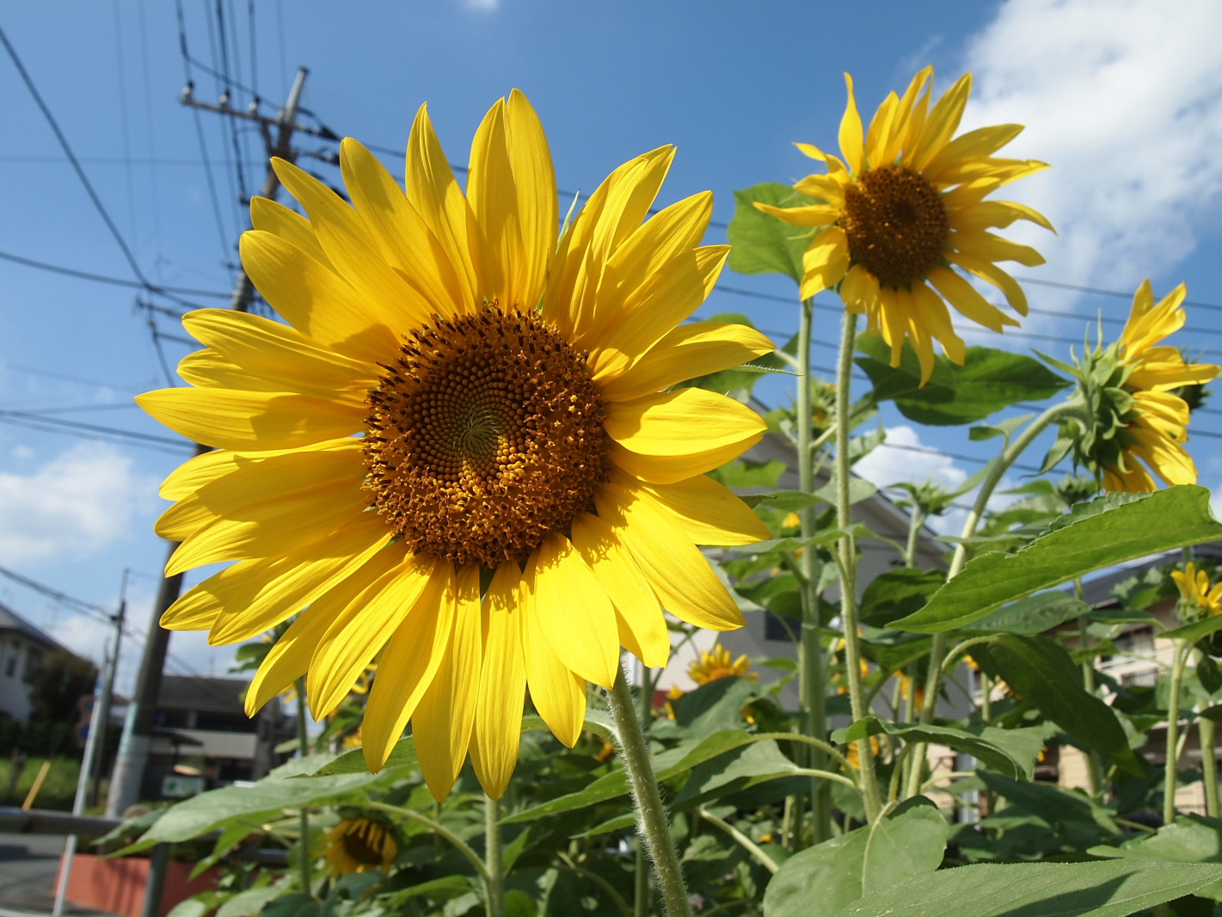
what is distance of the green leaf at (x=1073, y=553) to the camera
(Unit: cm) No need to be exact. 61 cm
